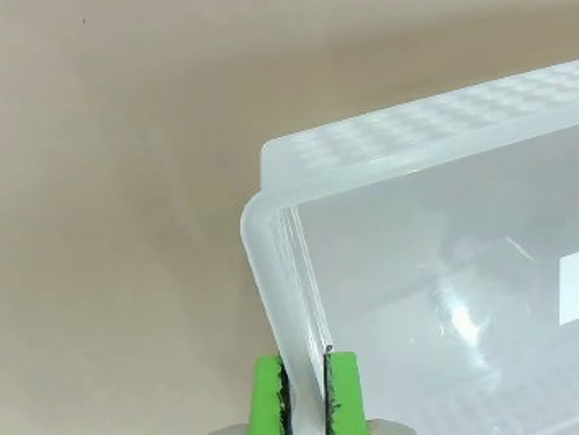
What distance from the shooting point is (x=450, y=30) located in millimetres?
213

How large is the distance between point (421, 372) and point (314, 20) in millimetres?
158

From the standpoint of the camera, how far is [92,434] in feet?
0.950

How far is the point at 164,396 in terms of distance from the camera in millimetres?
278

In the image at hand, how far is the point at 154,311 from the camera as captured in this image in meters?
0.259

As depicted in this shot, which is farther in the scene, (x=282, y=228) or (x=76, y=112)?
(x=76, y=112)

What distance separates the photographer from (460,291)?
9.61 inches

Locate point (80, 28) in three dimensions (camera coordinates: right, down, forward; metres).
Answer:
(-0.080, -0.072, 0.210)

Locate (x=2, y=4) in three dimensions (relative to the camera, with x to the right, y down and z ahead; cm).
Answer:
(-11.3, -8.4, 20.4)

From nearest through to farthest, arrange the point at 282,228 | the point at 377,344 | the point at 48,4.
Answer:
the point at 282,228
the point at 48,4
the point at 377,344

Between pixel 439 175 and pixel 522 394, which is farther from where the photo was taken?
pixel 522 394

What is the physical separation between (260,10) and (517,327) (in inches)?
6.93

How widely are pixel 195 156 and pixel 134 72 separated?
0.133 ft

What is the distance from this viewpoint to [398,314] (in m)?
0.244

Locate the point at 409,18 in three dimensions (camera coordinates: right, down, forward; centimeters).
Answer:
(4.5, -7.5, 21.1)

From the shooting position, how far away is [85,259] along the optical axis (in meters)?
0.248

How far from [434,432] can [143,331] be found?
14.9cm

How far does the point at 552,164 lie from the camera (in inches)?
8.84

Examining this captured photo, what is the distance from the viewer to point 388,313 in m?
0.242

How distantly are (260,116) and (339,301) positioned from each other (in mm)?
80

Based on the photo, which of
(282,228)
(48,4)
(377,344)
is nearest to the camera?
(282,228)

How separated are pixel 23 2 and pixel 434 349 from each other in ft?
0.739
